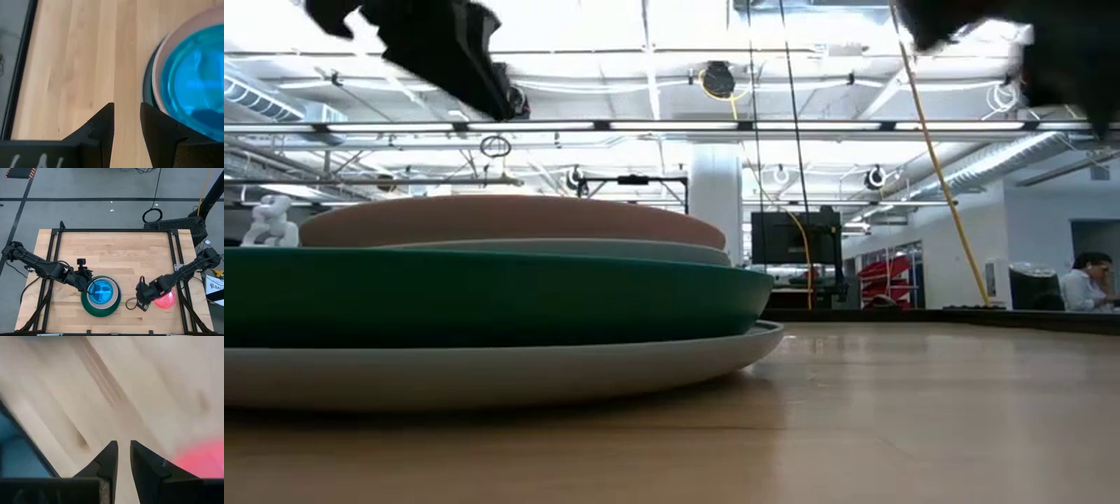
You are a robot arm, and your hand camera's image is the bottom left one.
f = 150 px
How far away from the fingertips is the pink-red plate at 220,461?

Around 0.166 m.

